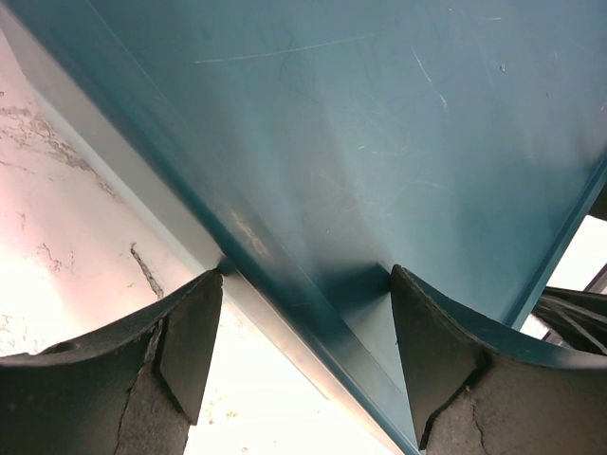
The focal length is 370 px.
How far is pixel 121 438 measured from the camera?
7.3 centimetres

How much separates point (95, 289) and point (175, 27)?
188 millimetres

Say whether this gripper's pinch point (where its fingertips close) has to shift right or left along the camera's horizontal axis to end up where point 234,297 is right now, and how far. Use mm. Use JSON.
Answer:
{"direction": "left", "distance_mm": 32}

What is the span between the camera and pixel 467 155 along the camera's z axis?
17.2 centimetres

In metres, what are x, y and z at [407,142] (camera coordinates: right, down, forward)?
(0.041, -0.036, 0.154)

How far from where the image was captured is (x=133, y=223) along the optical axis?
0.244 metres

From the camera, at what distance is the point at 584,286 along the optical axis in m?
0.591

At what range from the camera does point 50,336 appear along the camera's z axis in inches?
8.77

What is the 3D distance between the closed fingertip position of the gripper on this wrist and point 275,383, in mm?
192

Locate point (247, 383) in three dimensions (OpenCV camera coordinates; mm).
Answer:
(-49, 122, 292)

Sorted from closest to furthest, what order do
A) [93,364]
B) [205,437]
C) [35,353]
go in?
[93,364] → [35,353] → [205,437]

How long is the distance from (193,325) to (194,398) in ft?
0.077

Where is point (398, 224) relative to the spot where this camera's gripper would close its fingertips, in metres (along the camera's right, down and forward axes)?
(0.039, -0.021, 0.004)

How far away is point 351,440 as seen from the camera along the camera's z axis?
351 millimetres

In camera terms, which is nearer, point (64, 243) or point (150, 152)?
point (150, 152)

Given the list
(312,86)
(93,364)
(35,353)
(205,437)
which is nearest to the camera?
(93,364)

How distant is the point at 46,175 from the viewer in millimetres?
218

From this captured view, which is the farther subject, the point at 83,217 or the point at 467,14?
the point at 83,217

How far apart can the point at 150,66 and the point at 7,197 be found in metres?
0.167

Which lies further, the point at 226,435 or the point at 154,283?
the point at 226,435

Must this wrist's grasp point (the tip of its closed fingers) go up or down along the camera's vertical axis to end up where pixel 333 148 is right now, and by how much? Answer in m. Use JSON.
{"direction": "up", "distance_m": 0.048}

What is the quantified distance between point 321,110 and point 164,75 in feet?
0.173

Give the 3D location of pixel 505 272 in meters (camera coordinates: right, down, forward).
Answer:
(0.102, 0.023, 0.192)

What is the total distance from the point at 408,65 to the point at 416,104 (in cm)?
1.6

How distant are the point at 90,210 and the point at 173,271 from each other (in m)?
0.065

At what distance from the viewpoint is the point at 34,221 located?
216mm

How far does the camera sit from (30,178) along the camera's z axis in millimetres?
214
